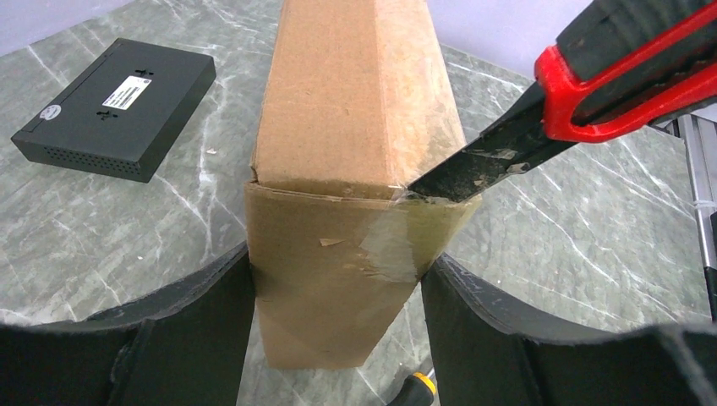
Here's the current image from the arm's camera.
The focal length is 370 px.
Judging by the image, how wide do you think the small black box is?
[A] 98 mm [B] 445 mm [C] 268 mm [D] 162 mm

D

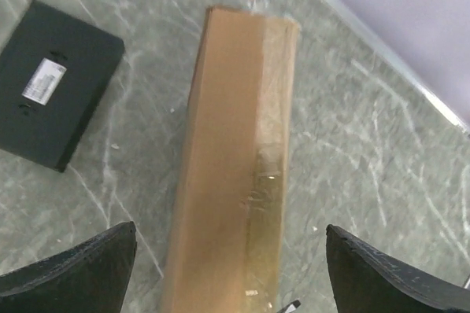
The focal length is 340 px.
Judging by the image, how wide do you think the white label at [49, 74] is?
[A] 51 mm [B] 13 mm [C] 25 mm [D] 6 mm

C

